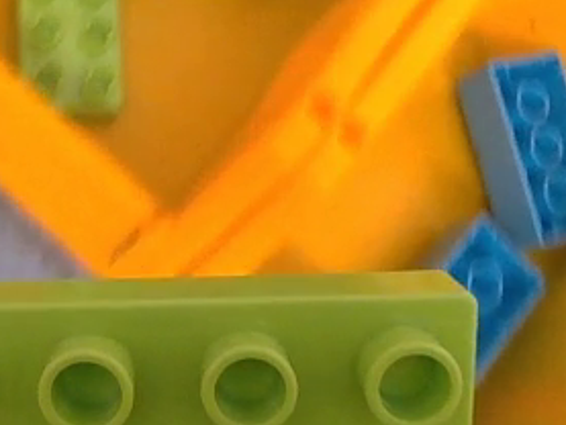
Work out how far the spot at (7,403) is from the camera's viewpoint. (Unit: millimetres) 78
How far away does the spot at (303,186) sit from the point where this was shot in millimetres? 191
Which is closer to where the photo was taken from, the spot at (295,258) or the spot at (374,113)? spot at (374,113)
